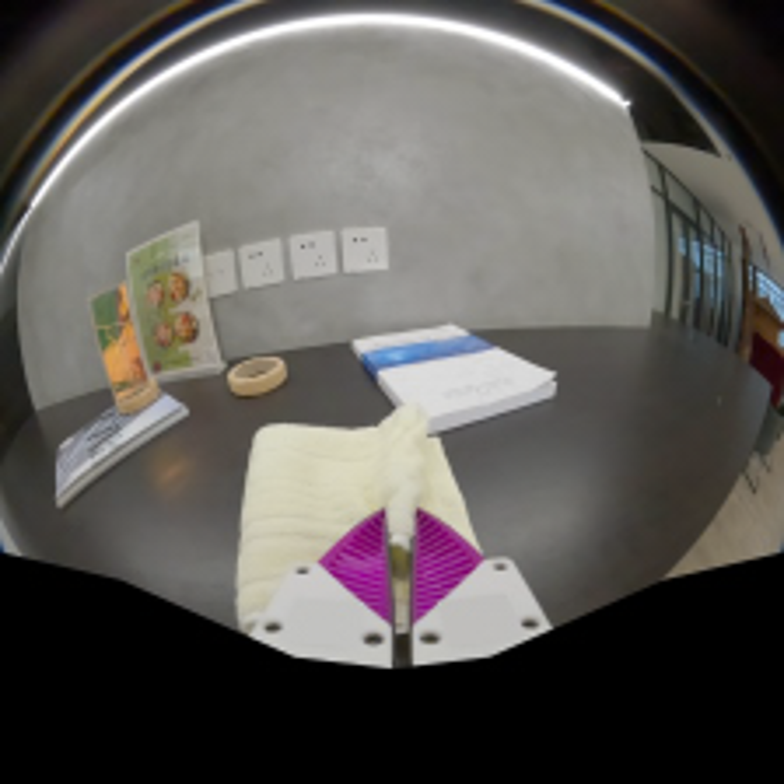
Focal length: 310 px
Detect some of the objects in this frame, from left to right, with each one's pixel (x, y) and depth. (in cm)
green picture book: [173, 320], 48.6 cm
white wall socket: [222, 274], 51.5 cm
white wall socket: [260, 264], 52.4 cm
beige tape roll: [264, 376], 43.9 cm
white wall socket: [313, 253], 53.5 cm
white wall socket: [365, 250], 55.2 cm
white paper stack: [460, 379], 40.0 cm

